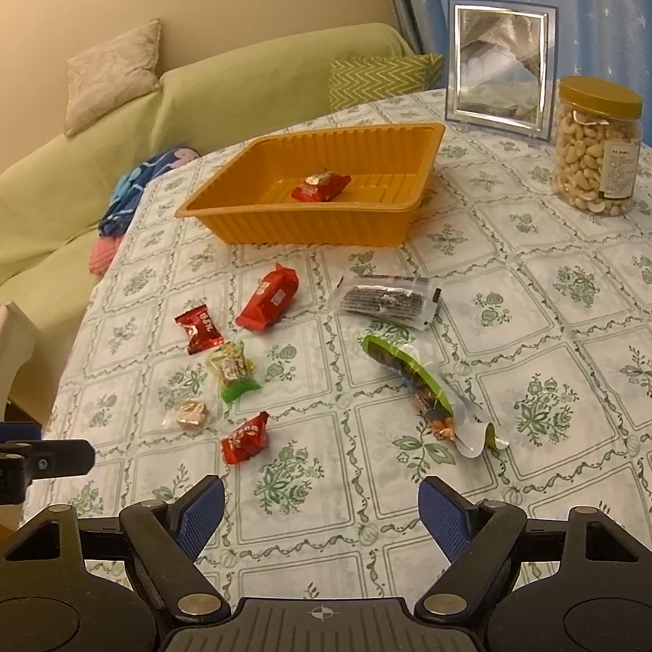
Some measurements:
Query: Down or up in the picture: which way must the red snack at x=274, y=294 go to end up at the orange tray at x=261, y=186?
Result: up
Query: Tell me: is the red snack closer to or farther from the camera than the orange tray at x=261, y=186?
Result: closer
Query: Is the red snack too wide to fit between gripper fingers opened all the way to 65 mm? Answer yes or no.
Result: no
